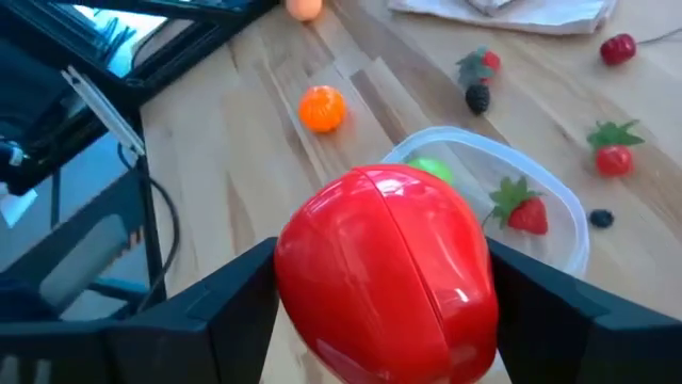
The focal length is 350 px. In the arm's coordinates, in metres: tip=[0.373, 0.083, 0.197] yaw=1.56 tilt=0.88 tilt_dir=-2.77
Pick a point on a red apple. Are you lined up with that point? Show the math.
Red apple: at (389, 272)
Going straight down, the gripper lands at: (382, 252)
Gap right in the image ~ 0.011 m
Gap up in the image ~ -0.014 m
Image right, in the arm's axes = (cos(yaw), sin(yaw)) = (cos(1.56), sin(1.56)) = (0.011, 1.000)
Image up, in the arm's axes = (-sin(yaw), cos(yaw)) = (-1.000, 0.011)
Move = gap right * image right + gap up * image up = 0.011 * (0.011, 1.000) + (-0.014) * (-1.000, 0.011) = (0.014, 0.011) m
Target = tip + move = (0.373, 0.083) + (0.014, 0.011) = (0.387, 0.094) m
Distance to move = sqrt(0.014**2 + 0.011**2) = 0.018 m
Lined up (within 0.02 m)? 0.018 < 0.02, so yes
